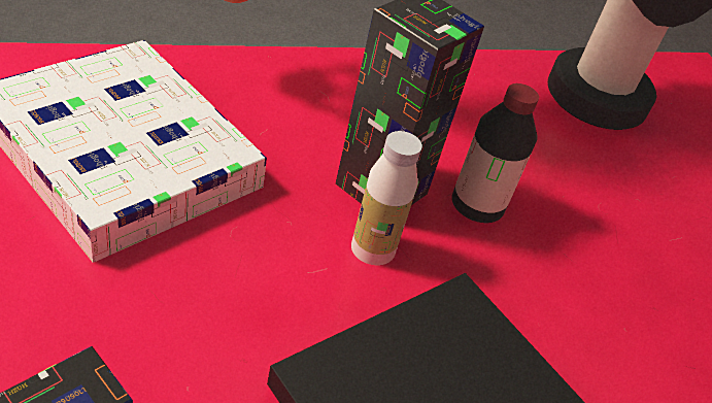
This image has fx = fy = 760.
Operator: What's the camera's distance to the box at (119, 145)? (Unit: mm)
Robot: approximately 691 mm
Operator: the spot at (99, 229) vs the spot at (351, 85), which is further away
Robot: the spot at (351, 85)
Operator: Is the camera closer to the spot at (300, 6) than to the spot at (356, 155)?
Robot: nope
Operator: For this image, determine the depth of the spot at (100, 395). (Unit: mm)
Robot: approximately 364 mm
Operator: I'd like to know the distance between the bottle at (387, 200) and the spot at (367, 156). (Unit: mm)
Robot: approximately 86 mm
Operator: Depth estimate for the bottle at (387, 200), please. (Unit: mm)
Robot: approximately 641 mm
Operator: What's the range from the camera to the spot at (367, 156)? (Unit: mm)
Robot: approximately 714 mm
